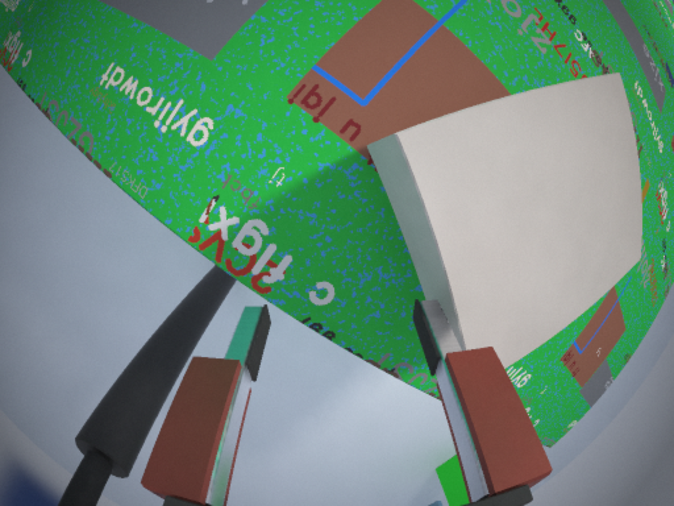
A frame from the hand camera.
the box at (519, 208) camera range: 10.4 cm
deeper of the spot at (245, 233) and the spot at (50, 380): the spot at (50, 380)
farther item, the spot at (158, 228) vs the spot at (224, 96): the spot at (158, 228)
lens-to-spot at (42, 237) distance: 79.9 cm
